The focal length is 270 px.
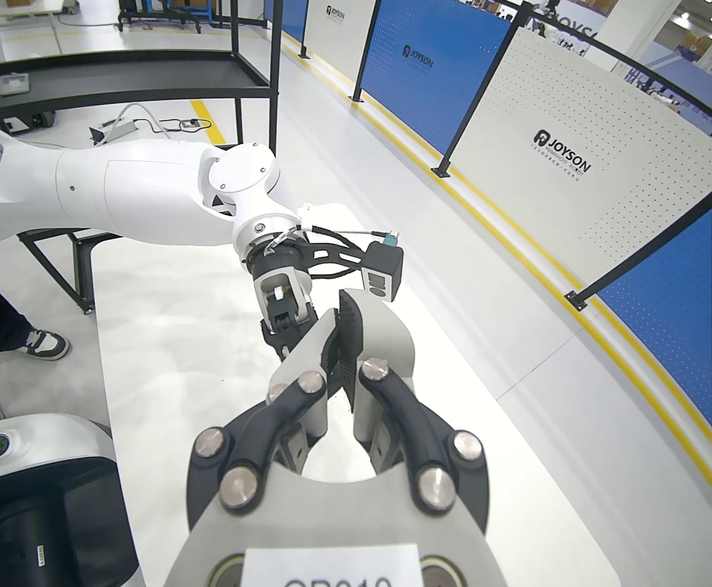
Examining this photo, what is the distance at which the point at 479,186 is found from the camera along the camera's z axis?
5.898 ft

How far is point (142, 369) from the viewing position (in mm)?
402

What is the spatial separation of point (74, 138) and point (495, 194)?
8.440 ft

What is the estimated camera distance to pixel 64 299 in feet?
3.291

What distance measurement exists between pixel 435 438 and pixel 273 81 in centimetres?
94.6

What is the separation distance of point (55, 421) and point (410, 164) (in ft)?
7.338

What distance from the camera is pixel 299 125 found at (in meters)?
1.977

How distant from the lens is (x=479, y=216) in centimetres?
176.5

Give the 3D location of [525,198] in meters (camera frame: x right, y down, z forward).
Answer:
(1.108, -0.573, 1.609)

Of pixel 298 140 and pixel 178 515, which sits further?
pixel 298 140

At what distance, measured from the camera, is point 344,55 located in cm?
230.6

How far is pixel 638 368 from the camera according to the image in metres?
1.383

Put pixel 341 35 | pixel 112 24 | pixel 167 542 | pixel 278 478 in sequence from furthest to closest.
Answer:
pixel 112 24 > pixel 341 35 > pixel 167 542 > pixel 278 478

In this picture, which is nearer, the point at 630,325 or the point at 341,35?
the point at 630,325

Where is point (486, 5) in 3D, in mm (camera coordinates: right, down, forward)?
(827, -1671, 1405)

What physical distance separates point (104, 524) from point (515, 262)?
1980 mm

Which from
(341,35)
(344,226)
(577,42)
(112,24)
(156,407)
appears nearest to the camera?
(156,407)

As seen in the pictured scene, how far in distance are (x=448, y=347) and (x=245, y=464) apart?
1.768 ft

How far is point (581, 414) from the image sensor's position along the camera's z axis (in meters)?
1.177

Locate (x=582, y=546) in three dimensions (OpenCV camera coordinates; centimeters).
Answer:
(37.6, 40.0, 38.1)

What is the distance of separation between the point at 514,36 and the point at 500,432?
1953mm

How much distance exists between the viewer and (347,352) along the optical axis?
0.364ft

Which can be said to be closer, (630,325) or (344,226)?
(344,226)
